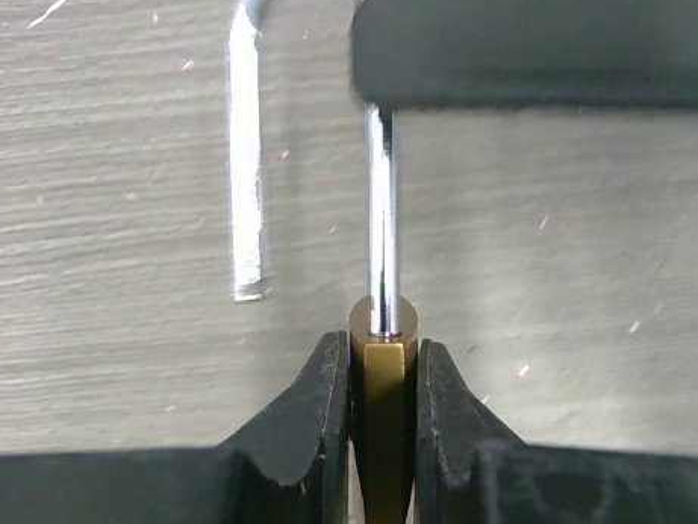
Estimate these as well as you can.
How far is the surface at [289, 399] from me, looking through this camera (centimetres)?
10.1 centimetres.
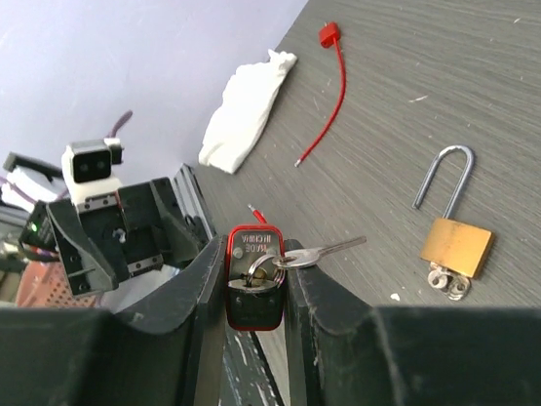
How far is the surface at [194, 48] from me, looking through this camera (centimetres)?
80.3 centimetres.
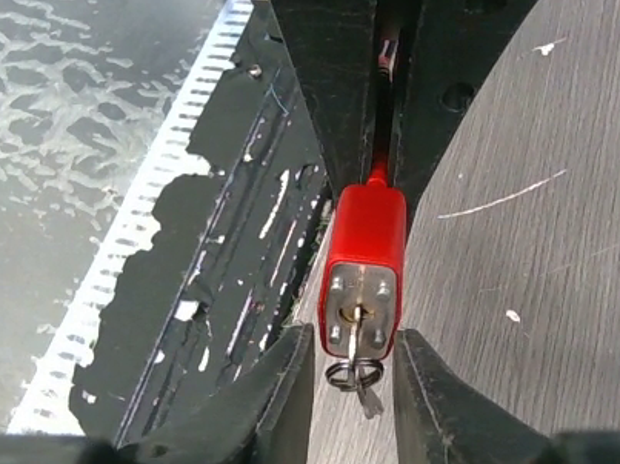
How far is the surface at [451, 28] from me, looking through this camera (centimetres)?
12.2 centimetres.
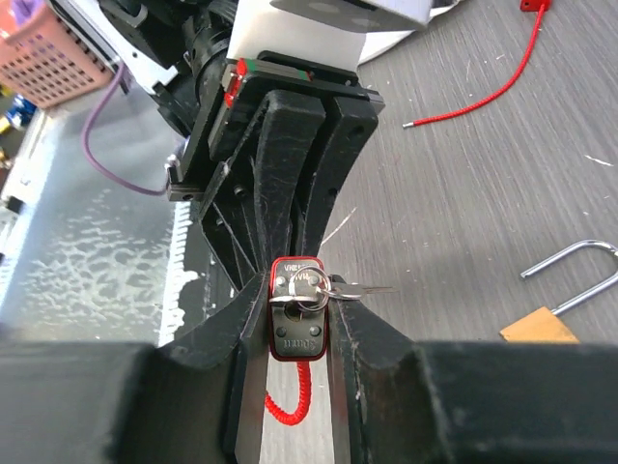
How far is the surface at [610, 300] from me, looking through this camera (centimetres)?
31.7 centimetres.
